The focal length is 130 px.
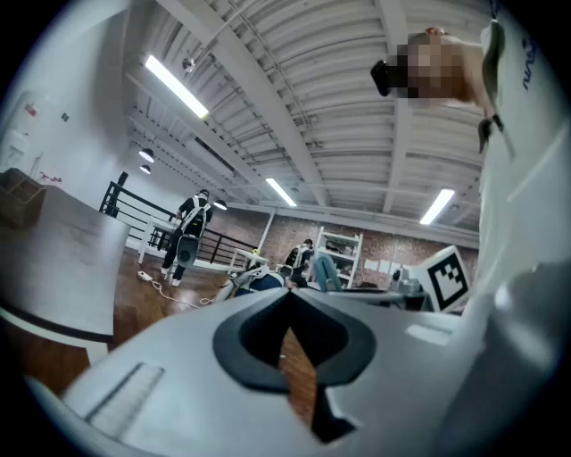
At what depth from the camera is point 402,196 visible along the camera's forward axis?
216.7cm

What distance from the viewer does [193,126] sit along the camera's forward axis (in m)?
1.913

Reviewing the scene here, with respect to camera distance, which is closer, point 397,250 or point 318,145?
point 318,145

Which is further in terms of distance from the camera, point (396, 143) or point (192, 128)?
point (192, 128)

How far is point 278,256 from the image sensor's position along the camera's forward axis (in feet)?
12.709

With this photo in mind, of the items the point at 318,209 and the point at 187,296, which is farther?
the point at 318,209

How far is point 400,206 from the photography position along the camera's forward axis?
2461mm

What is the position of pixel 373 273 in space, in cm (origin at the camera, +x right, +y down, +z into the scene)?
(201.7, 108.7, 269.0)

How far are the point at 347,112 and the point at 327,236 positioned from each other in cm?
246.0

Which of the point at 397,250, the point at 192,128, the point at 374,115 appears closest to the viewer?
the point at 374,115

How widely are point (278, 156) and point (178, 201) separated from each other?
4116mm

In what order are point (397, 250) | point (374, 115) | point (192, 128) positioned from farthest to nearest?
point (397, 250) > point (192, 128) > point (374, 115)

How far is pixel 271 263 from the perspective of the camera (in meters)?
3.877

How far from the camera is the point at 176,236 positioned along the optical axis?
5.066 ft

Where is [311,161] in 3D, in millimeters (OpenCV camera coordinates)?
(480, -1207, 2315)

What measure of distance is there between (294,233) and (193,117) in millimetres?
3716

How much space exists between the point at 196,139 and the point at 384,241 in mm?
4921

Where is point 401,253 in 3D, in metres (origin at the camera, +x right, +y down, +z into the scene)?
(2.693, 0.623, 2.554)

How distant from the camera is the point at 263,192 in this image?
3847mm

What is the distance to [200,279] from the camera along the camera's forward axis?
217.7cm

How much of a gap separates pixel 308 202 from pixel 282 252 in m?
1.686

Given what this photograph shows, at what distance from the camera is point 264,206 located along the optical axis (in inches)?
183.53

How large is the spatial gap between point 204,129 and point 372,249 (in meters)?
4.528
